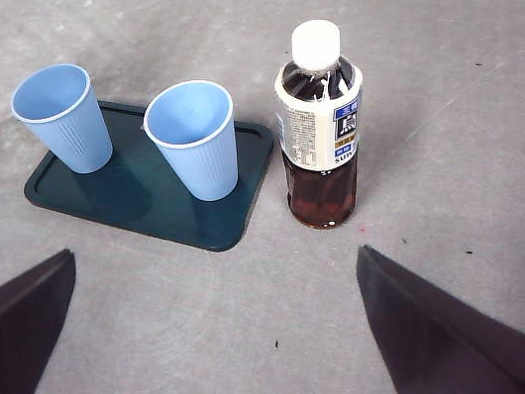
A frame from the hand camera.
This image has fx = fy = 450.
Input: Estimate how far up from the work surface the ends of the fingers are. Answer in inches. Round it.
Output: 11 inches.
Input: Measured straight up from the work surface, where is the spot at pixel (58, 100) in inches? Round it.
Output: 3 inches.
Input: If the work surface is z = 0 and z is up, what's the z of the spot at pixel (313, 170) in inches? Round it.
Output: 4 inches.
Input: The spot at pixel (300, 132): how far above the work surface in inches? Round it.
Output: 6 inches.
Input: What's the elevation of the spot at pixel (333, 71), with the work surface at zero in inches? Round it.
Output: 7 inches.
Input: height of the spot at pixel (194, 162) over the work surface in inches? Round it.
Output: 3 inches.
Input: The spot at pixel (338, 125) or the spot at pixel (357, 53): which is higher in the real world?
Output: The spot at pixel (338, 125).
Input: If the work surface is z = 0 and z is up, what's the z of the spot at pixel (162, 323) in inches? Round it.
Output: 0 inches.
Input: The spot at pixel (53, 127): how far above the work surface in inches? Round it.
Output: 4 inches.
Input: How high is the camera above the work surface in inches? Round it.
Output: 16 inches.
